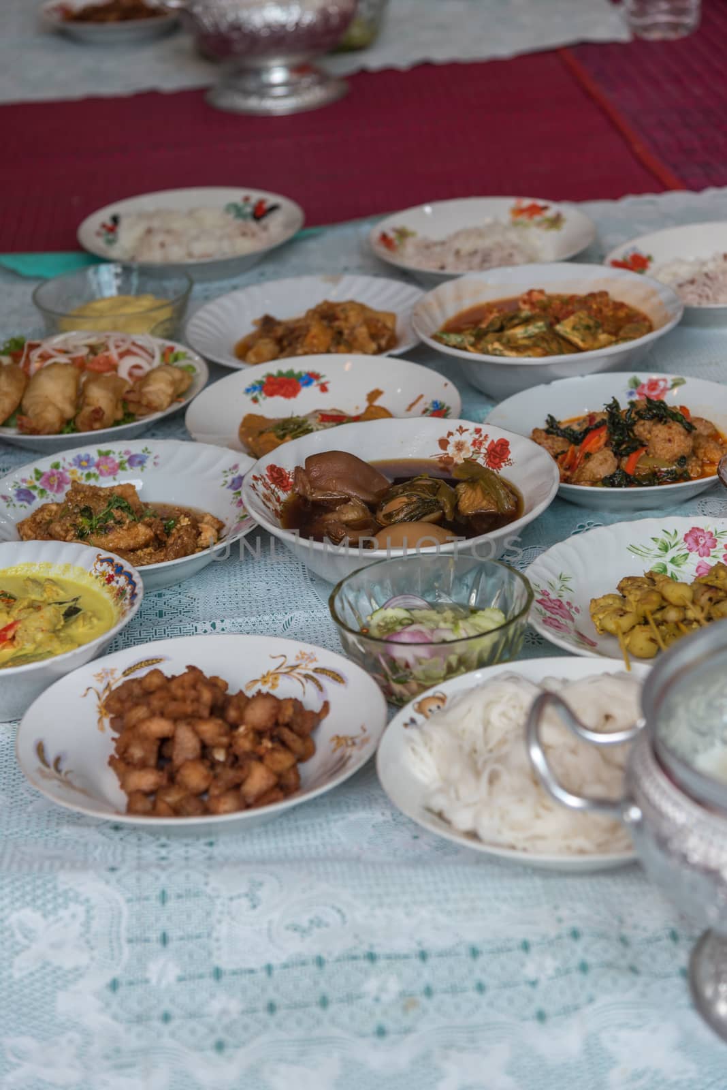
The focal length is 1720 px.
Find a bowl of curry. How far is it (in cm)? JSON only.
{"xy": [544, 321], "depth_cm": 139.5}
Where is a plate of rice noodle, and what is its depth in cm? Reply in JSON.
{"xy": [496, 771], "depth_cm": 91.2}
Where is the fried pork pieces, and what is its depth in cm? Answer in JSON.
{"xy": [205, 744], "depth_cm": 96.0}
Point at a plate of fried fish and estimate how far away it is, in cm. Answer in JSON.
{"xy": [314, 399], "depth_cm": 140.5}
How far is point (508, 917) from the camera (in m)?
0.900
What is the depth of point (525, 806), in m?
0.886
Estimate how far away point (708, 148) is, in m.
1.875
